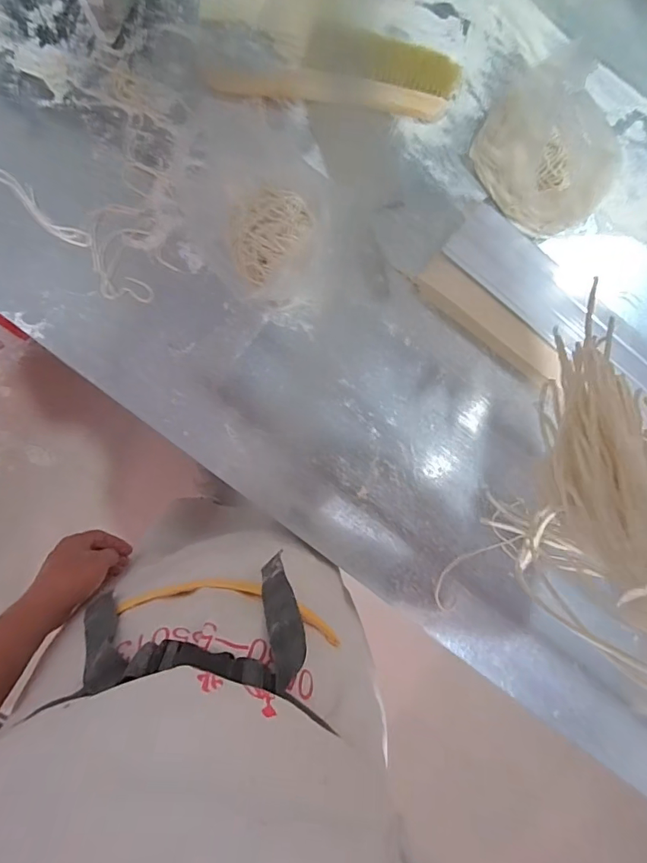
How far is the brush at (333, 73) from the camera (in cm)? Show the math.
Edge pixels: (204, 70), (450, 102)
Physical span across the view: about 34.6 cm
Apparent span = sqrt((450 - 204)^2 + (102 - 70)^2) = 248 px
Focal length: about 460 px
Depth = focal length * physical span / apparent span = 460 * 34.6 / 248 = 64.2 cm
